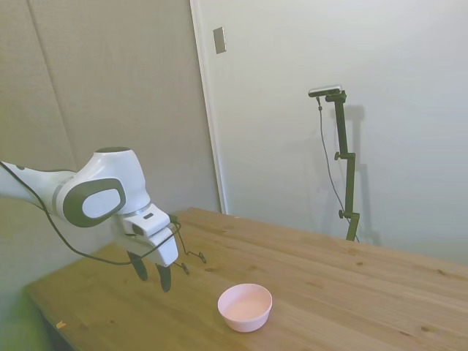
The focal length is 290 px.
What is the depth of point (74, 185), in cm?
50.8
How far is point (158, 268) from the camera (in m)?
0.641
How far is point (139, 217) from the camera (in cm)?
59.7
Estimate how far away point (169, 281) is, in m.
0.671
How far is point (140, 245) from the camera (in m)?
0.637
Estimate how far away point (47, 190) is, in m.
0.548
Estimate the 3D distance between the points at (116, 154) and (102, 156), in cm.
2.5
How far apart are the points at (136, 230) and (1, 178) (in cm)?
24.8
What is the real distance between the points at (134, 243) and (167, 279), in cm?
11.2
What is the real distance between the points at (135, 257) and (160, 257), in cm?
13.4
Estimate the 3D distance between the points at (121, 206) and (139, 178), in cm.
6.9
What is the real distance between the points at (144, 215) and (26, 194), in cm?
21.6
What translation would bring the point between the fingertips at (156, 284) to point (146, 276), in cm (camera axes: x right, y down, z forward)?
-3.1, -1.3, 2.5
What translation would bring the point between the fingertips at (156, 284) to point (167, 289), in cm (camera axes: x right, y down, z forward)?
3.5, -0.3, -3.4
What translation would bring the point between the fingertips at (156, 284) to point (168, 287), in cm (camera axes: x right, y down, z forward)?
3.8, -0.7, -3.2
